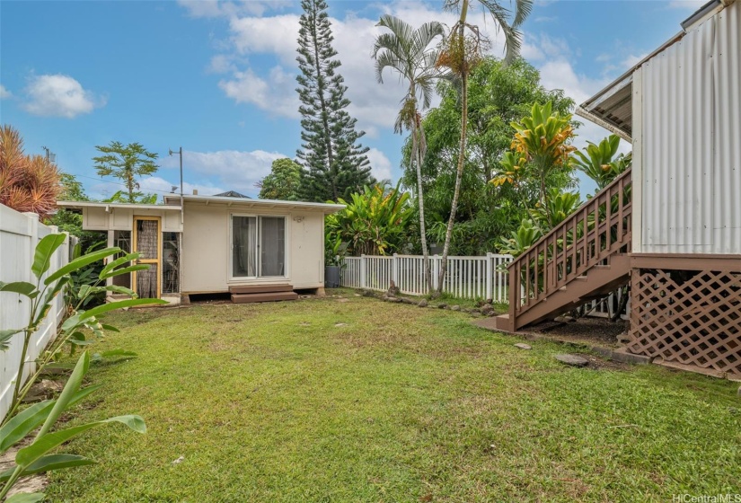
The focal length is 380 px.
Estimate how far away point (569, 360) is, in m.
4.078
